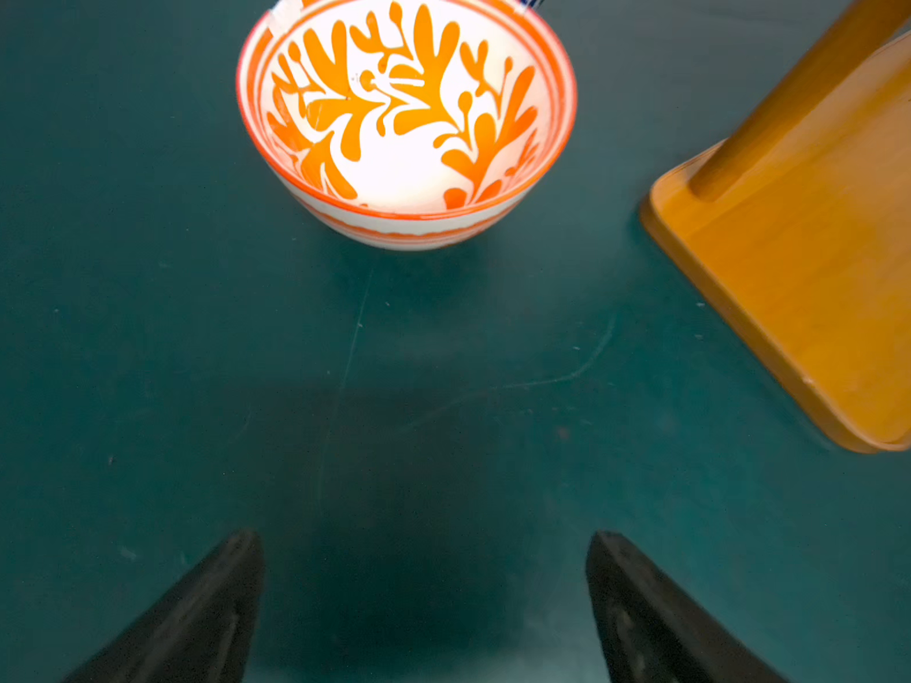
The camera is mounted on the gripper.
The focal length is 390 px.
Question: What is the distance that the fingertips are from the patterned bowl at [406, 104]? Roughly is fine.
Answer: approx. 17 centimeters

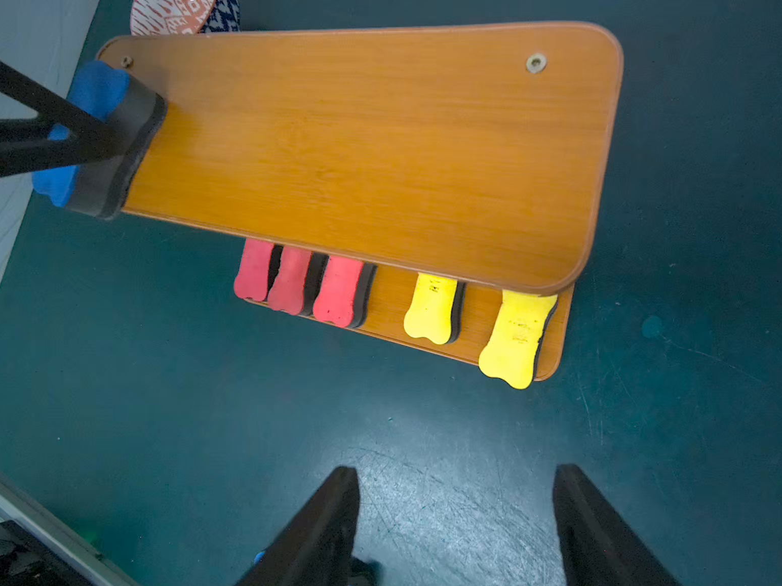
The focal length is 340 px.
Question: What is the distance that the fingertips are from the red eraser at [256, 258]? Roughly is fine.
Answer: approx. 28 centimeters

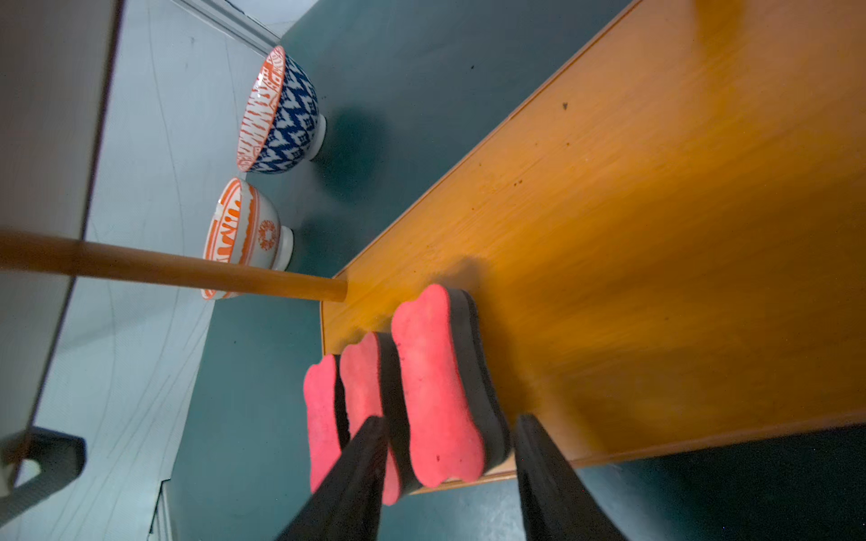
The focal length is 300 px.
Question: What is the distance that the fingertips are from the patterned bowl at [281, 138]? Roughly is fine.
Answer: approx. 27 centimeters

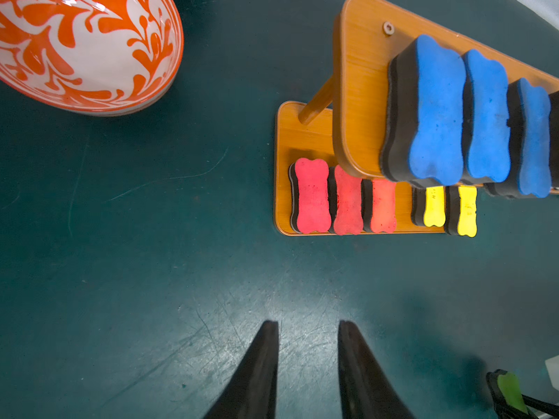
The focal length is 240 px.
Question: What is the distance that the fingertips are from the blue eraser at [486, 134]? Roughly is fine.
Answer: approx. 14 centimeters

